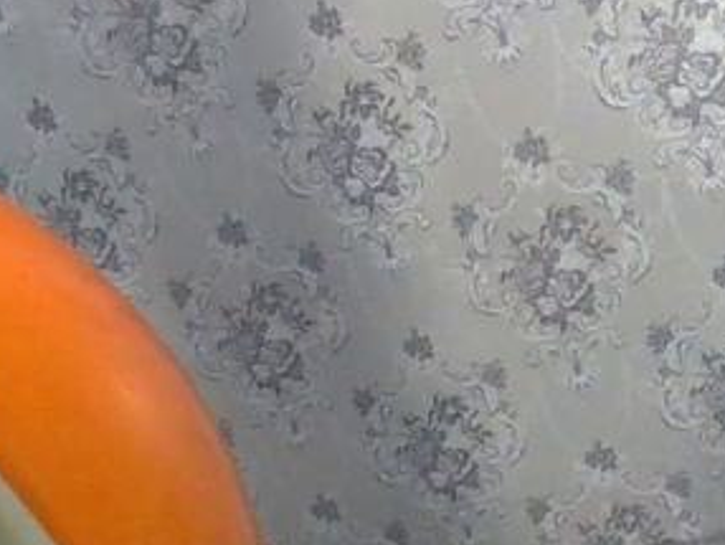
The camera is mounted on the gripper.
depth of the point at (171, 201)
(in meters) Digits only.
0.388

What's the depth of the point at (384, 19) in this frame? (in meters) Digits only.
0.362

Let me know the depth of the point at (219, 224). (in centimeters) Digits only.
38.9

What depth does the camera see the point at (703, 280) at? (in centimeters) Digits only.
38.4

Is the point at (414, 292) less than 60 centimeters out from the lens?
Yes

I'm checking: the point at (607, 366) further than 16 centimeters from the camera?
Yes

